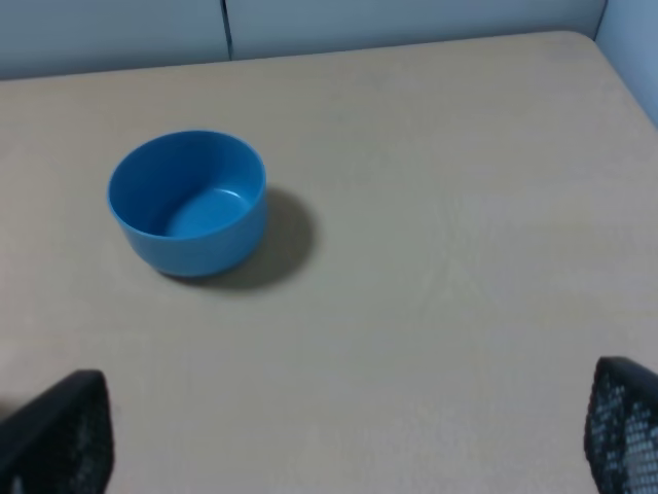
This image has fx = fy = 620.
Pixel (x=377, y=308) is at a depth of 45.3 centimetres.
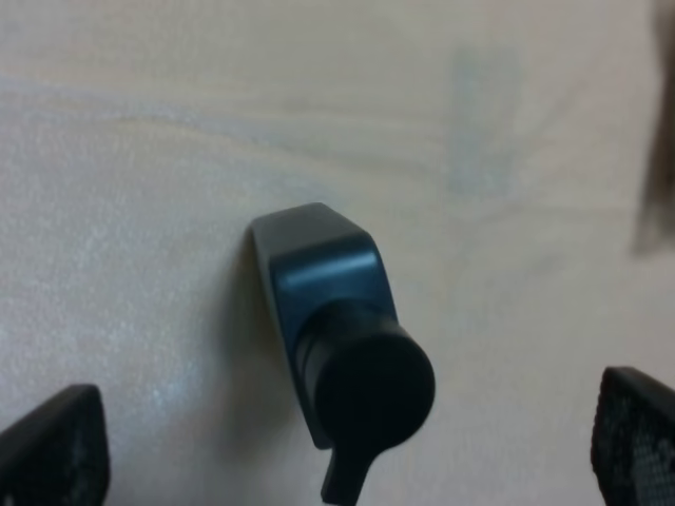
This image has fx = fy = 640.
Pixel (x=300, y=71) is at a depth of 27.5 centimetres.
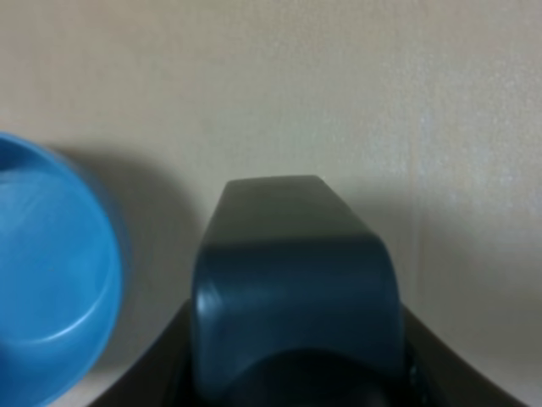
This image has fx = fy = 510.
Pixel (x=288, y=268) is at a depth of 8.6 centimetres.
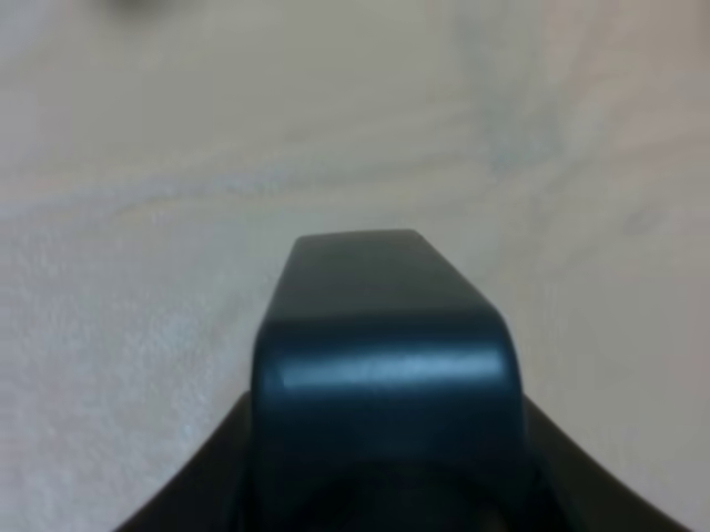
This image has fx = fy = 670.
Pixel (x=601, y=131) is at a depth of 27.0 centimetres.
